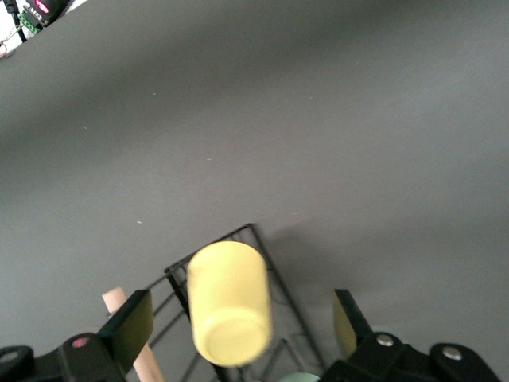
Q1. how wide would u say the yellow plastic cup is
Tell me briefly.
A1. roughly 6.3 centimeters

Q2. How long is the yellow plastic cup from one end to the other? Tell me briefly.
A2. Looks like 9.7 centimeters.

Q3. Find the distance between the yellow plastic cup and the camera. Tell me briefly.
A3. The yellow plastic cup sits about 24.5 centimeters away.

